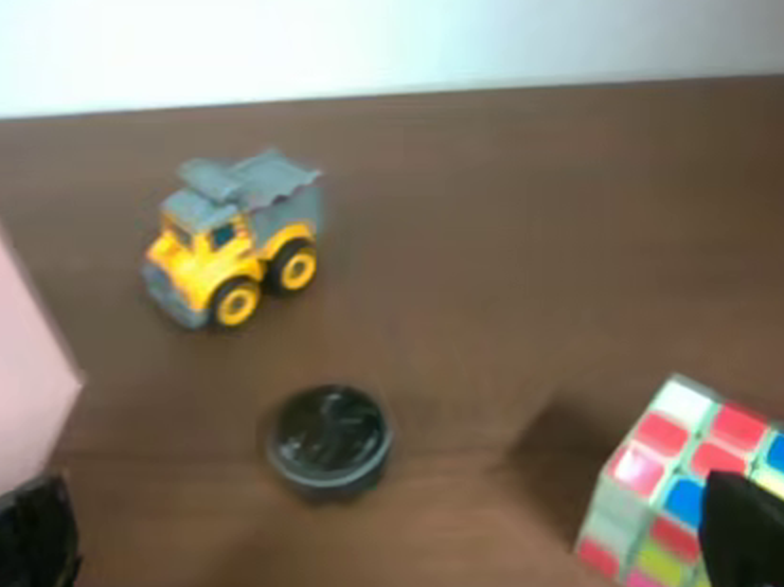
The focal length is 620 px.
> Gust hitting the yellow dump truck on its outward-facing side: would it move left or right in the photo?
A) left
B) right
B) right
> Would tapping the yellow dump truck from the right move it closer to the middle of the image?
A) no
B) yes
A) no
